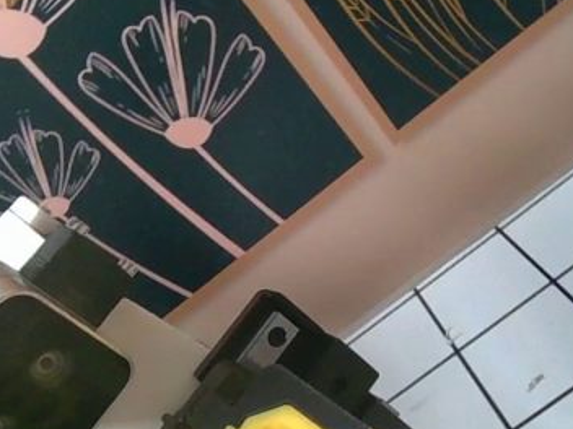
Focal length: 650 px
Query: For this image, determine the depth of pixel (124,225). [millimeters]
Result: 644 millimeters
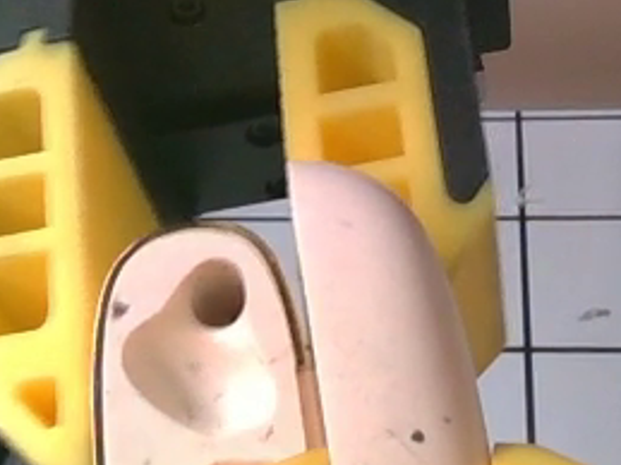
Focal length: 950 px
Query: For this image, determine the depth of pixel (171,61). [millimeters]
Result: 160 millimeters
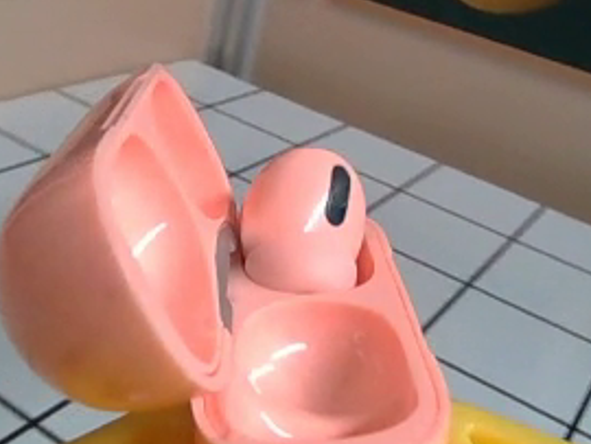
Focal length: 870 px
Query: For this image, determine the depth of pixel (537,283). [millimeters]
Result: 625 millimeters
